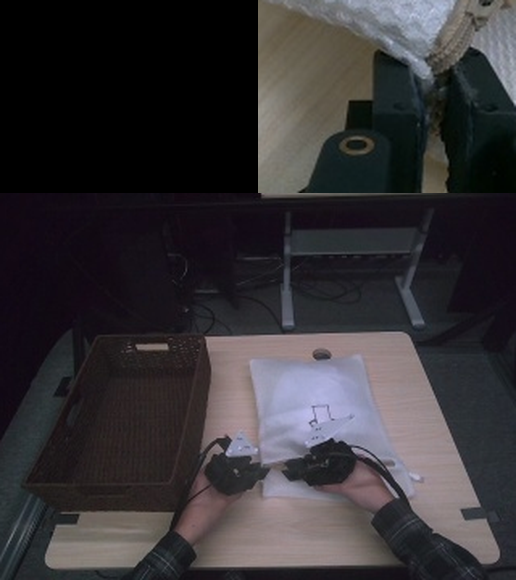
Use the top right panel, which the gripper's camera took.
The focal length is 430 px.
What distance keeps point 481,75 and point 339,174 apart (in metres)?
0.04

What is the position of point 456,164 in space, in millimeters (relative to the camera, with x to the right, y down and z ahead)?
(13, 13, 83)

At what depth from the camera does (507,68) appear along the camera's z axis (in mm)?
124

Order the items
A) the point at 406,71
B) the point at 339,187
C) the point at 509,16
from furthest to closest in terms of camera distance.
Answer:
the point at 509,16
the point at 406,71
the point at 339,187

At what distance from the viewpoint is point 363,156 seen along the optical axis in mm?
68

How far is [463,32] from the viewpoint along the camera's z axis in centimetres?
9.1

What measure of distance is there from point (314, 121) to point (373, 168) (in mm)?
73

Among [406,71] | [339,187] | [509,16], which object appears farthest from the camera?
[509,16]

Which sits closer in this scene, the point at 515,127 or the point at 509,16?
the point at 515,127

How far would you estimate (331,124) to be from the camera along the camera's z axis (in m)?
0.14

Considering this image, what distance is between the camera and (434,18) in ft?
0.28

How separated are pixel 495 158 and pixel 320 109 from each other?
0.07 meters

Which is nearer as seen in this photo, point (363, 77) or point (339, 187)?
point (339, 187)

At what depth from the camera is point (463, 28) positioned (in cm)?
9.0

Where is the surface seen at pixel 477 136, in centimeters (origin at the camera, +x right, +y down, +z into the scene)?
(1.6, 0.7, 7.5)

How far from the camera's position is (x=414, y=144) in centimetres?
7.7

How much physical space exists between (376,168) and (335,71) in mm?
80

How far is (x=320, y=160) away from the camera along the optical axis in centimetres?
6.7

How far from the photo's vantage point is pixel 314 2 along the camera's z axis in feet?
0.30

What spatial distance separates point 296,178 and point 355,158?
0.218ft

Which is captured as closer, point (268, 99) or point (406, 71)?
point (406, 71)

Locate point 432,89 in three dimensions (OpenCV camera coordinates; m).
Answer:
(0.010, -0.002, 0.093)

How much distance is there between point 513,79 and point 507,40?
0.01m
